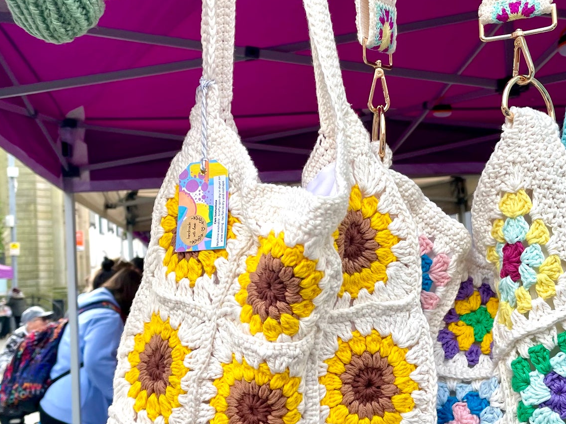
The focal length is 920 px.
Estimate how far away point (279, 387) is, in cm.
85.8
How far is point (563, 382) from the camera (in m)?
0.871
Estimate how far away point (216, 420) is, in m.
0.877
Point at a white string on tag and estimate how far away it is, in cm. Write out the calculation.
Pixel: (203, 122)
Endpoints: (203, 173), (204, 79)
Apparent span = √((204 − 203)² + (173 − 79)²) = 94 px
Physical span ≈ 9.3 cm
Distance from the camera = focal length × physical span / apparent span = 920 × 9.3 / 94 = 91.0 cm
